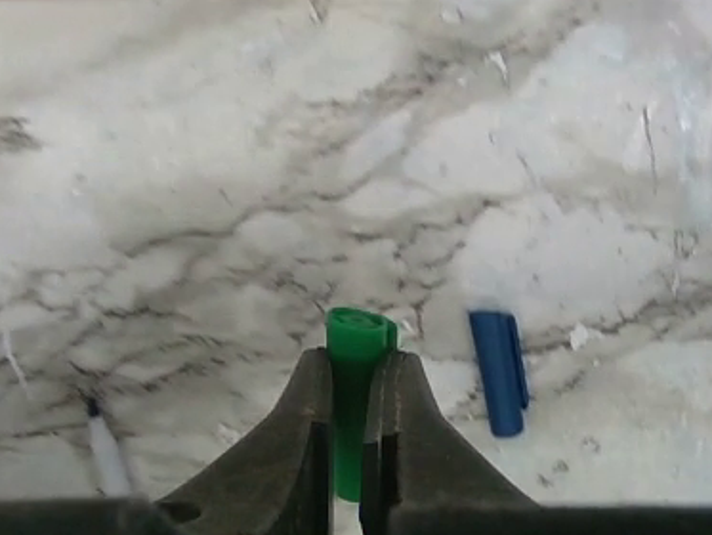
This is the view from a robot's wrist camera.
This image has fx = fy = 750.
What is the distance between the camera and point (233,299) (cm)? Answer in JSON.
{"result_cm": 25.2}
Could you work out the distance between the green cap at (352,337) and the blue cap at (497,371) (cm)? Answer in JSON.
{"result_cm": 10.6}
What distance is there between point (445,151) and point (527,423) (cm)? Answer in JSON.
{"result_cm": 9.2}
